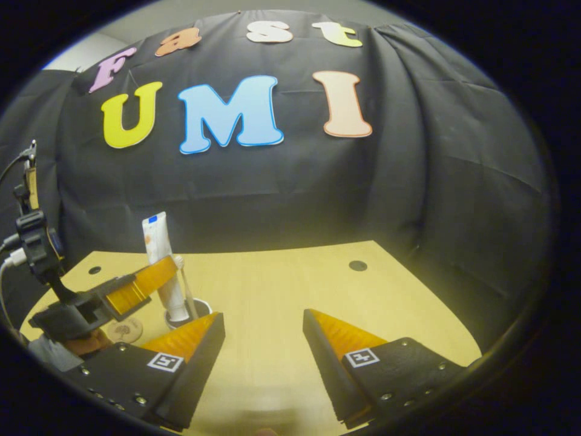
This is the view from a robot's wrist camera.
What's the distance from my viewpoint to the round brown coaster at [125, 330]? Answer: 21.0 centimeters from the camera.
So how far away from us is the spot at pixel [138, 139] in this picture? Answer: The spot at pixel [138, 139] sits about 51.8 centimeters away.
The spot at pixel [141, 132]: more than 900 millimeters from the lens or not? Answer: nope
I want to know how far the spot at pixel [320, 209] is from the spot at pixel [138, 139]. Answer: My estimate is 75.1 centimeters.
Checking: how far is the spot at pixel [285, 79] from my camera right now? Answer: Looks like 52.4 centimeters.
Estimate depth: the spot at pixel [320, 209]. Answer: I'd estimate 66.3 centimeters.
